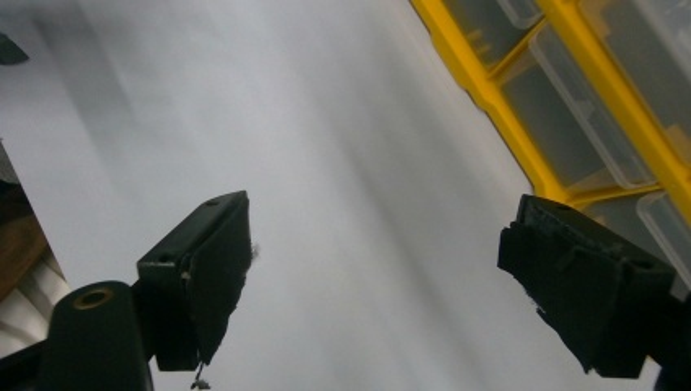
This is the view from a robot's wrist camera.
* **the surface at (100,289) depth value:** 64 millimetres
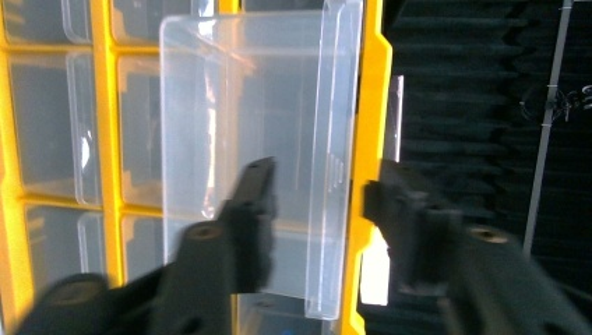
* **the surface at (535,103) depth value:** 1969 millimetres
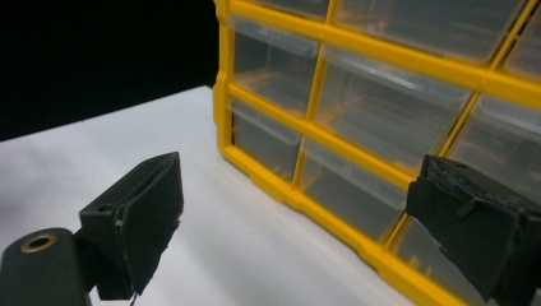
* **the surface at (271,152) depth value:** 346 millimetres
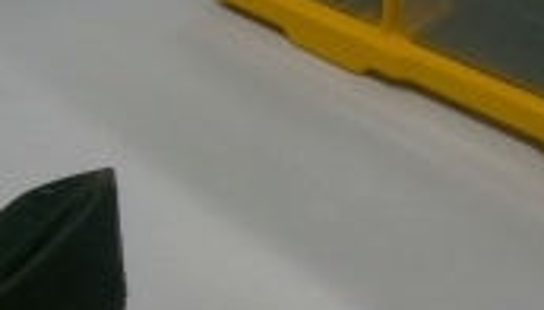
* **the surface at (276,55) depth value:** 399 millimetres
